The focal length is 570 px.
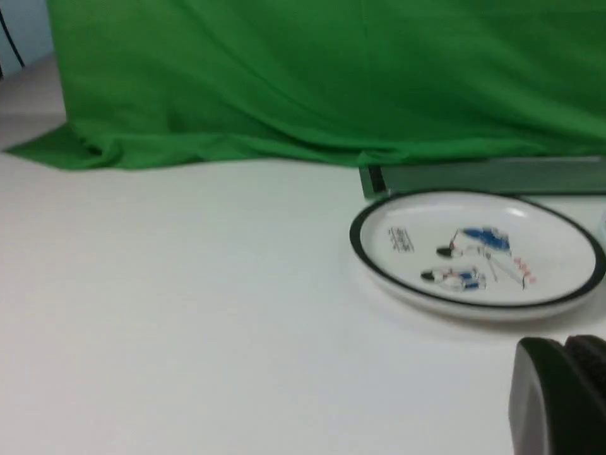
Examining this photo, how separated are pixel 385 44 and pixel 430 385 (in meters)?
0.390

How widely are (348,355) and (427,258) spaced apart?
0.123 metres

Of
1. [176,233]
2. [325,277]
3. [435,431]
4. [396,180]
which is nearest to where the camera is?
[435,431]

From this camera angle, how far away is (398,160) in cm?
61.1

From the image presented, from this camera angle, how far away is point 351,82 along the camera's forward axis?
60.8 cm

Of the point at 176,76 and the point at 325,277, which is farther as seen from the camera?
the point at 176,76

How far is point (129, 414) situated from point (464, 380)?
0.186 m

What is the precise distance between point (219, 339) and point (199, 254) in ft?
0.356

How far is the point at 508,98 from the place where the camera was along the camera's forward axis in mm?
610

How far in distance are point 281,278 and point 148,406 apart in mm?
141

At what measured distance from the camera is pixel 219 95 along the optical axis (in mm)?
622

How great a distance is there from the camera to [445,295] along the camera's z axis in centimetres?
38.8

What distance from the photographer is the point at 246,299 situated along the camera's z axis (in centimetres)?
40.0

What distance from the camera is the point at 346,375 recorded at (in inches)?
12.97

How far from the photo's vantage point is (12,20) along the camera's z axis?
40.39 inches

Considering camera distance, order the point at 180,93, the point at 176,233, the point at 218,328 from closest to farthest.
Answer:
the point at 218,328 → the point at 176,233 → the point at 180,93

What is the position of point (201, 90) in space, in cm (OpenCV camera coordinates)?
(-10.8, -14.6, 62.2)

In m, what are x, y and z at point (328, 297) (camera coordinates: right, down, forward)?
(0.018, 0.050, 0.400)

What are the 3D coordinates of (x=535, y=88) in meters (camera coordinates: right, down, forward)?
(0.254, -0.152, 0.611)

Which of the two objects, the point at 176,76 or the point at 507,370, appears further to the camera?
the point at 176,76

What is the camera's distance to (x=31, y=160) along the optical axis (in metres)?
0.634

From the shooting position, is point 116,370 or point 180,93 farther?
point 180,93

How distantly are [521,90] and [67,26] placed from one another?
47.7 cm
